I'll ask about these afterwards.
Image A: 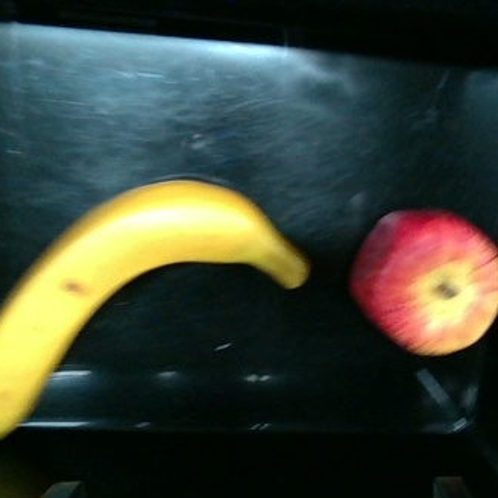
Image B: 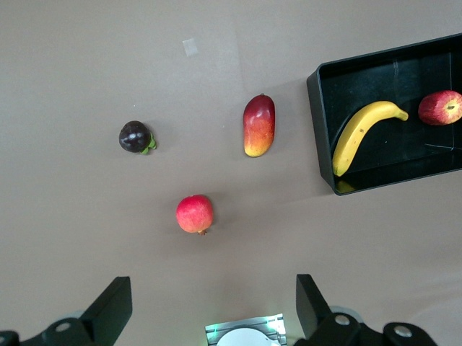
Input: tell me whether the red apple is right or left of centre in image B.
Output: right
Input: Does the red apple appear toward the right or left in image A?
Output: right
